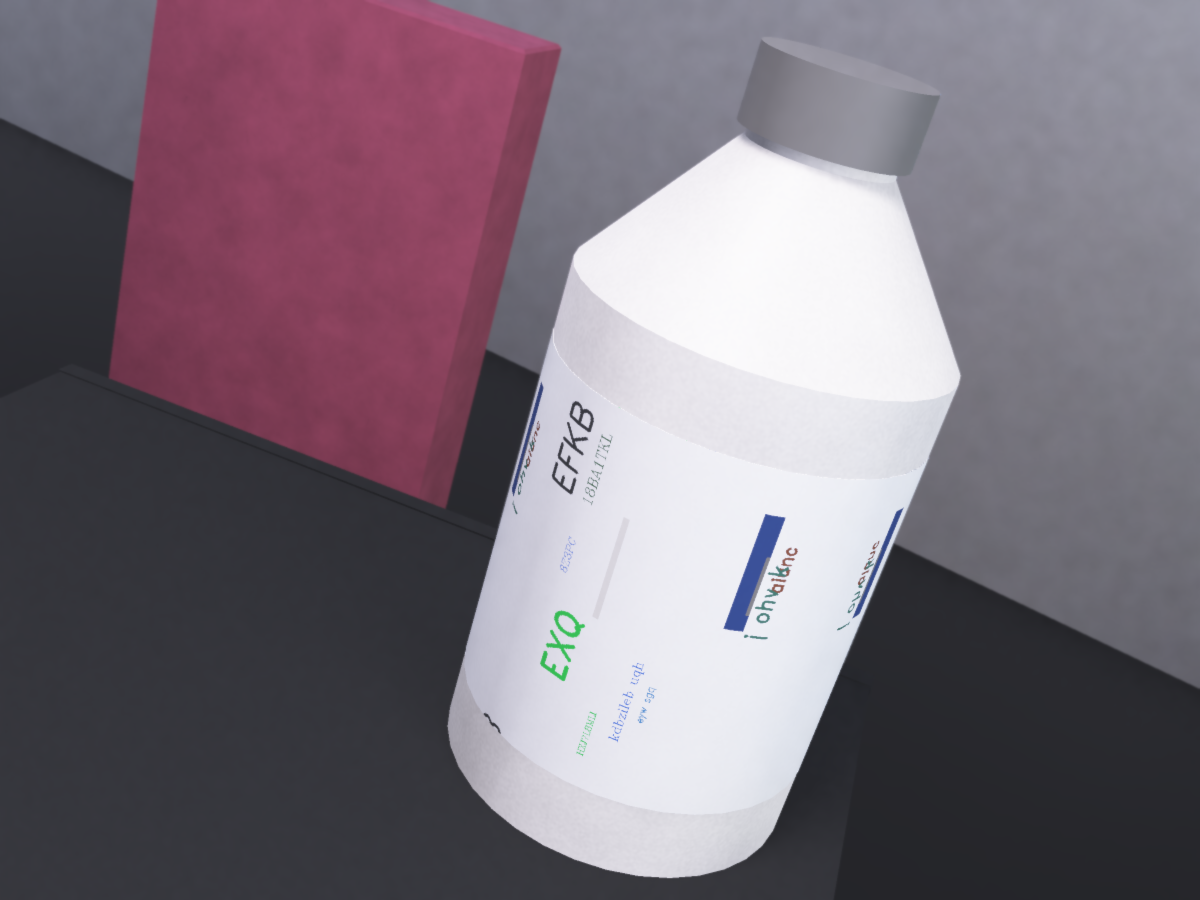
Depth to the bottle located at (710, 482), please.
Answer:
0.206 m
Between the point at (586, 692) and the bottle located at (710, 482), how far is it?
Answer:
0.045 m
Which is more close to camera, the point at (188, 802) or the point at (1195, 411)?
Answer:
the point at (188, 802)
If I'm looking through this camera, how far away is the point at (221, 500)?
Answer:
0.315 m
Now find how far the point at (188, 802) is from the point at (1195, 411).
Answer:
3.214 m
